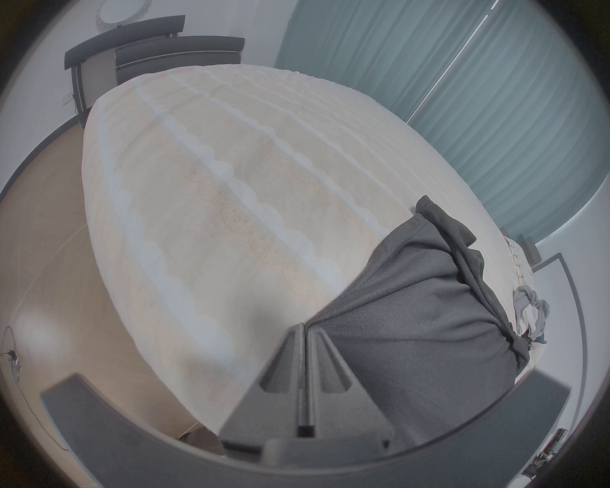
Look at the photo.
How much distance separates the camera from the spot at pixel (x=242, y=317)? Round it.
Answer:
approximately 8 centimeters
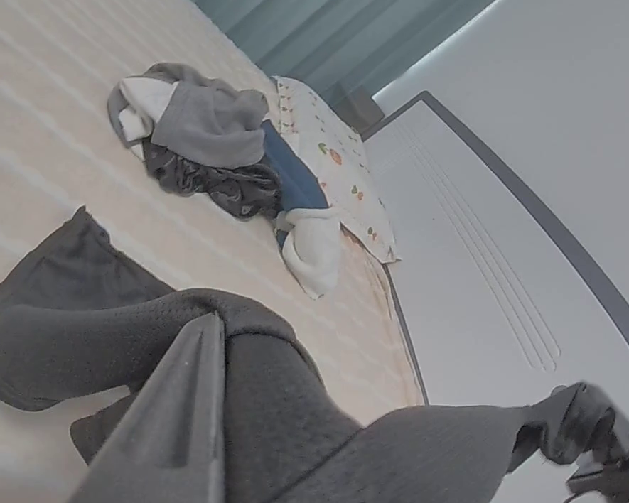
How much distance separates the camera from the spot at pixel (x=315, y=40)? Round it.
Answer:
approximately 152 centimeters
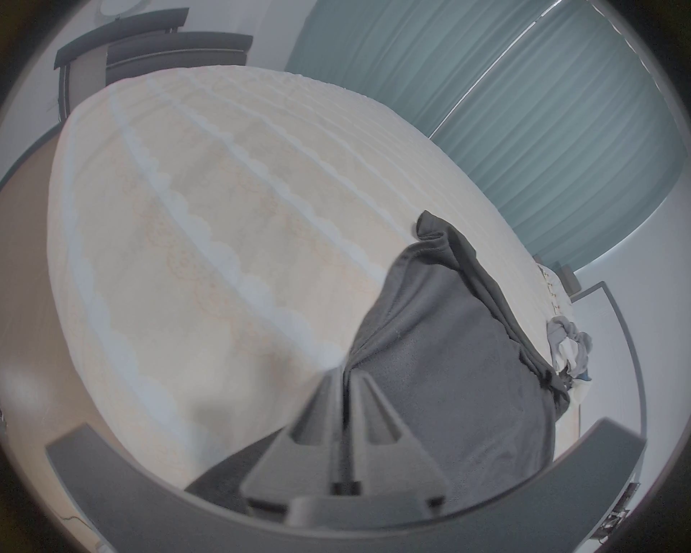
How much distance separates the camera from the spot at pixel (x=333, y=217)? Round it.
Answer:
approximately 16 centimeters
